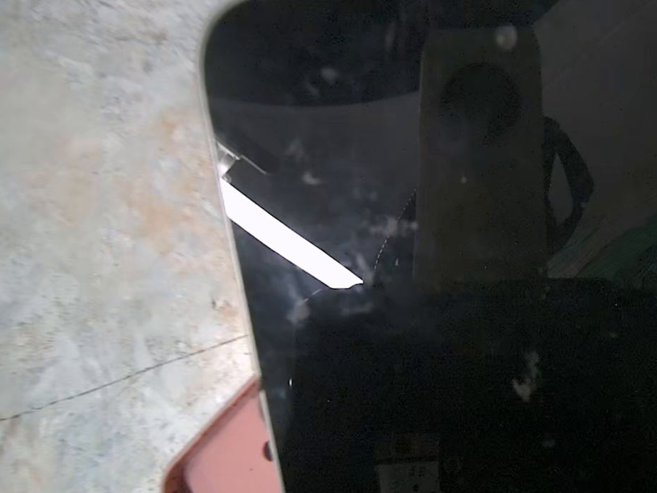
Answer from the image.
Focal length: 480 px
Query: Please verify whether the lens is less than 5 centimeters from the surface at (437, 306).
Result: Nope.
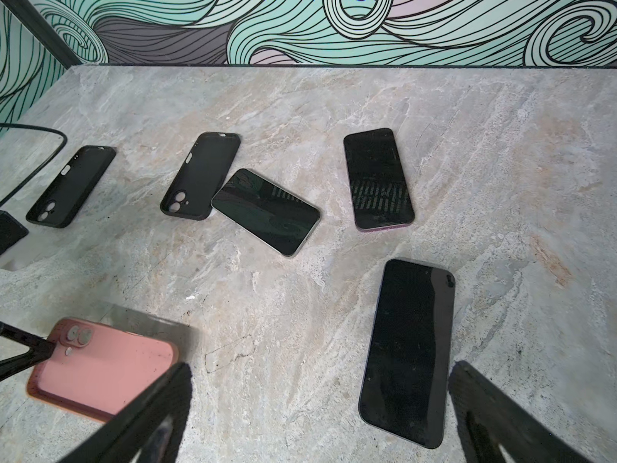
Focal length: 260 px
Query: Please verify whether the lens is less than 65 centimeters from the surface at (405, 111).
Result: Yep.
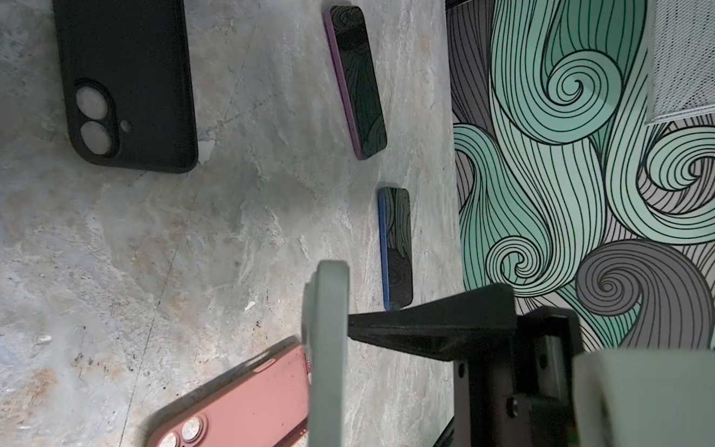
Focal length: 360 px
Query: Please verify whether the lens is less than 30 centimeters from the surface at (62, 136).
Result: Yep.
